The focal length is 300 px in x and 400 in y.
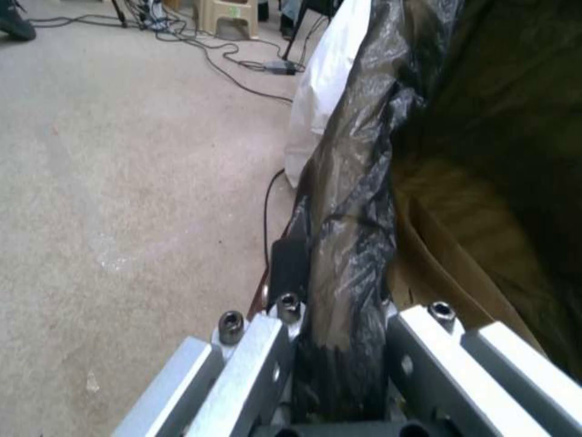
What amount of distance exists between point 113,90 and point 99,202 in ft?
1.483

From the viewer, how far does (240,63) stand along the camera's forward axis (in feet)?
4.450

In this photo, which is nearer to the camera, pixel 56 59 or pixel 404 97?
pixel 404 97

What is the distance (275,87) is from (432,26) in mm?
1209

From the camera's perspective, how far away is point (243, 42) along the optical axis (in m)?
1.558

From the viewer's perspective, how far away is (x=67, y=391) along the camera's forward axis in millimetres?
409

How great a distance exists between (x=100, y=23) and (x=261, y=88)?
2.528 ft

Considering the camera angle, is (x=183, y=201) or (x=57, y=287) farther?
(x=183, y=201)

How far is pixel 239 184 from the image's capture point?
794 mm

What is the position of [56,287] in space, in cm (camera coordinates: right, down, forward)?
(-40.3, 8.8, 50.7)

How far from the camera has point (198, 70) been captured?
3.968 ft

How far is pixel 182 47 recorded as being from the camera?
1.338 meters

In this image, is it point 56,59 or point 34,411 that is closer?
point 34,411

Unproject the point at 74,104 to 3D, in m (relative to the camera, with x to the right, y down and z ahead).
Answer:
(-0.639, -0.260, 0.870)

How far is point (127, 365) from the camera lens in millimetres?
447

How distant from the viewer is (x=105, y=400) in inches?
16.16

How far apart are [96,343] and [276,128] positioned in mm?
740

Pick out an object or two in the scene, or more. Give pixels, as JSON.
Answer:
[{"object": "dark bag liner", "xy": [357, 212]}]
